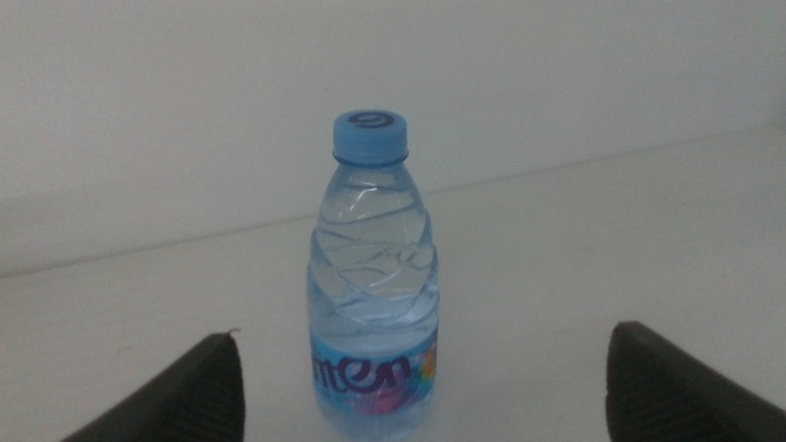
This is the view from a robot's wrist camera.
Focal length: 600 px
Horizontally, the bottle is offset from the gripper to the left.
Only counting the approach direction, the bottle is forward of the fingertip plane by 4.8in.
